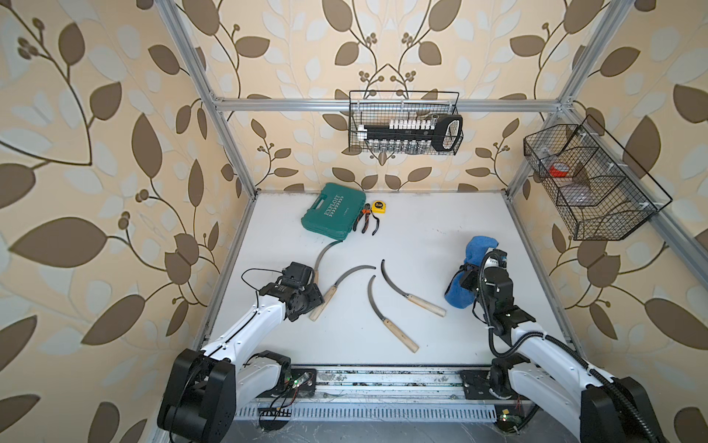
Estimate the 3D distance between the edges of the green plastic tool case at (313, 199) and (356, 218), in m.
0.21
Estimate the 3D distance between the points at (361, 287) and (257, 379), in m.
0.45
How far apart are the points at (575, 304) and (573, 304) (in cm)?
0.5
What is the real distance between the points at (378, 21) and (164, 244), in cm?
85.7
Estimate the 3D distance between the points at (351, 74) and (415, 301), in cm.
76.7
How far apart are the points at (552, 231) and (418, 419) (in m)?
0.79
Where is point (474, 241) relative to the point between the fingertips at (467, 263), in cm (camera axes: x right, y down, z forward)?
1.3, -7.3, -1.8
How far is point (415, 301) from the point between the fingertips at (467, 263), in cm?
21.1
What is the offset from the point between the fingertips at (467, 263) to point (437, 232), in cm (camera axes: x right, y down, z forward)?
-3.8, -9.2, 22.2
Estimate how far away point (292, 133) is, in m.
1.04
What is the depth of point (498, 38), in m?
0.79
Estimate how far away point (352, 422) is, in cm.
70.4
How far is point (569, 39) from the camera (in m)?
0.79
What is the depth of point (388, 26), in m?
0.77
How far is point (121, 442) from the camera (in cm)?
61.4
